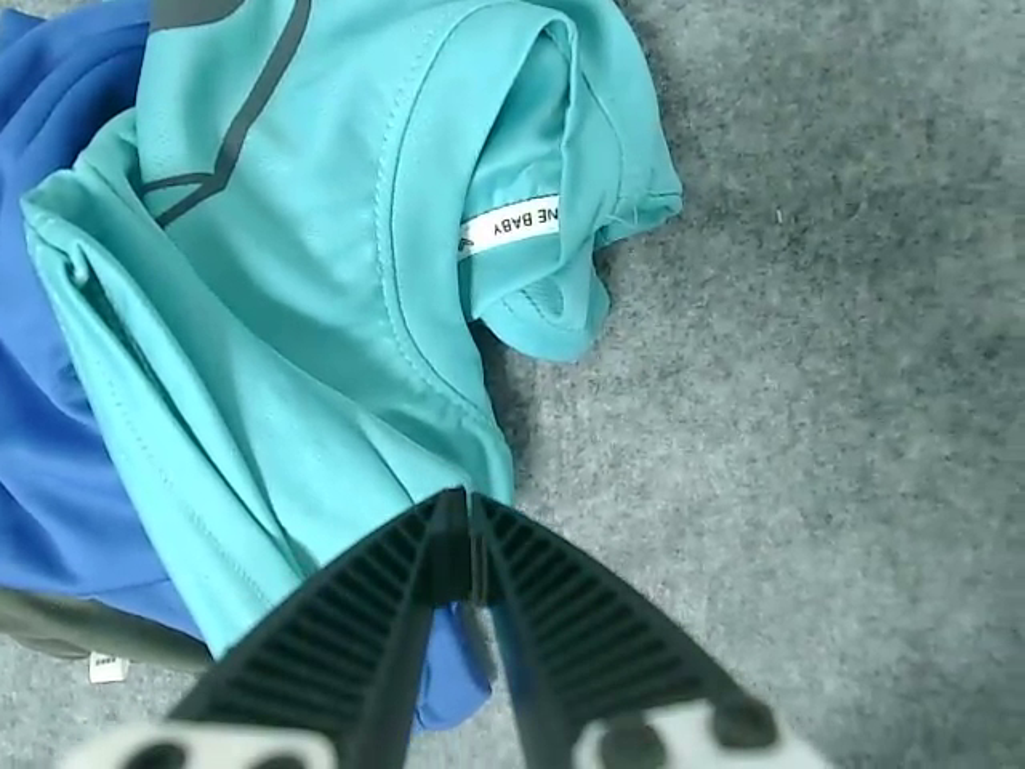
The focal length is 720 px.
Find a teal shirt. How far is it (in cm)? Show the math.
Position in the image: (268, 260)
Edges: (84, 383), (650, 82)
Size in the image = sqrt((650 - 84)**2 + (383 - 82)**2) = 641 px
Actual size ~ 15.4 cm
Distance from the camera = focal length * actual size / size in the image = 720 * 15.4 / 641 = 17.3 cm
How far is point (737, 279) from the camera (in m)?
0.22
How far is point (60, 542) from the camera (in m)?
0.19
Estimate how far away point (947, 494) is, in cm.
21.9
